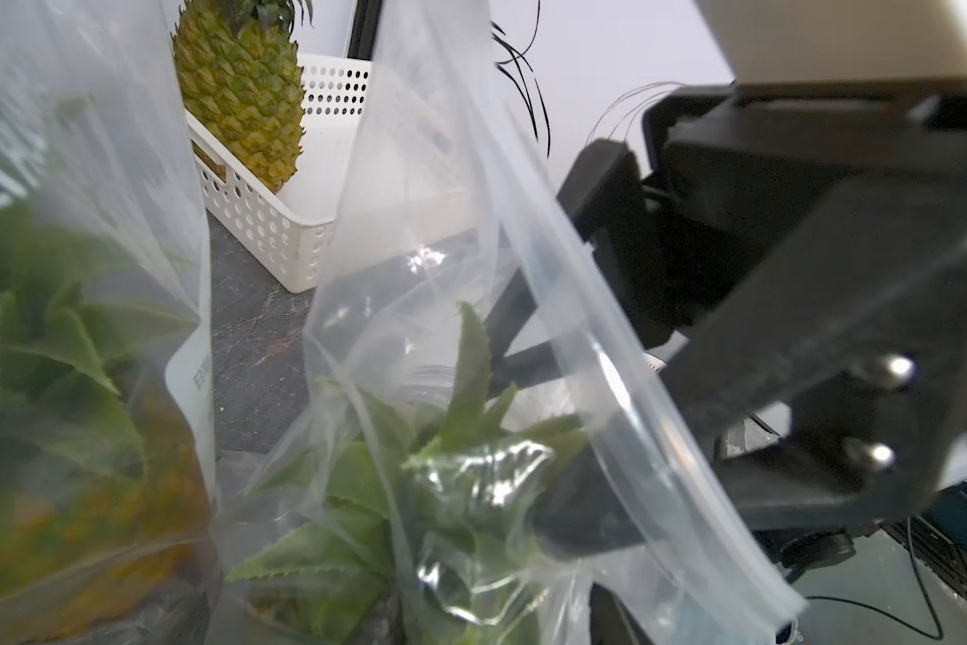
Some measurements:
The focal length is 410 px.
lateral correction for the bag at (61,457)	10.5 centimeters to the left
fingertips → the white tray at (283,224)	32.8 centimeters
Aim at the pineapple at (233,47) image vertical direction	up
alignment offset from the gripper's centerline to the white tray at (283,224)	16.8 centimeters to the left / 3.9 centimeters up
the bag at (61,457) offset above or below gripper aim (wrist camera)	2.6 centimeters up
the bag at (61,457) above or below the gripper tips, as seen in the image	above
